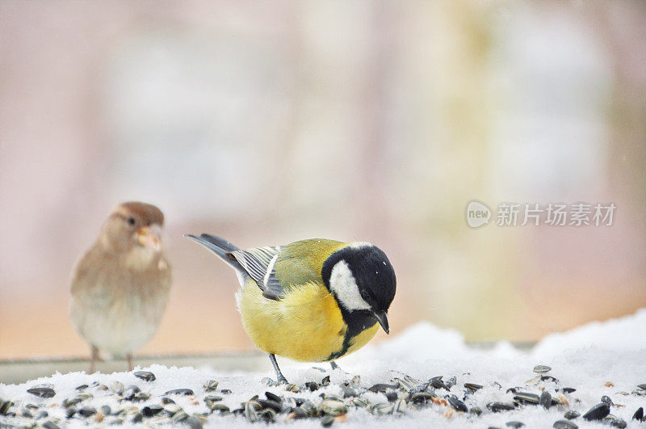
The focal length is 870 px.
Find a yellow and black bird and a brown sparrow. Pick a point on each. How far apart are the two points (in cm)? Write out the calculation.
Yellow and black bird: pixel (310, 296), depth ≈ 50.4 cm
Brown sparrow: pixel (121, 283), depth ≈ 48.5 cm
Difference in the image plane ≈ 10.5 cm
Depth difference = 50.4 − 48.5 = 1.9 cm
Straight-line distance = √(difference in the image plane² + depth difference²) = √(10.5² + 1.9²) = 10.7 cm
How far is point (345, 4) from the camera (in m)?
0.748
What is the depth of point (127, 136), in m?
0.592
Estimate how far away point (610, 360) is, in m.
0.567
